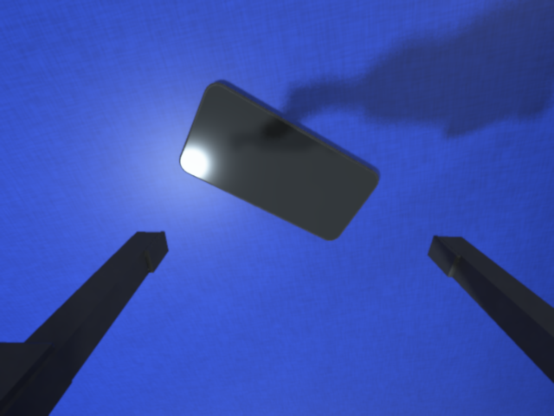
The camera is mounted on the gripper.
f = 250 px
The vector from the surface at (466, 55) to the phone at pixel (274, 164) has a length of 0.153m.
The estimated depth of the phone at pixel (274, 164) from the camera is 0.195m.
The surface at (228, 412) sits 0.353m from the camera.
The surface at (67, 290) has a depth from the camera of 0.260m.
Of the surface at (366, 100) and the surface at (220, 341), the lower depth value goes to the surface at (366, 100).
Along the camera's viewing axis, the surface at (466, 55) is 0.172m out.
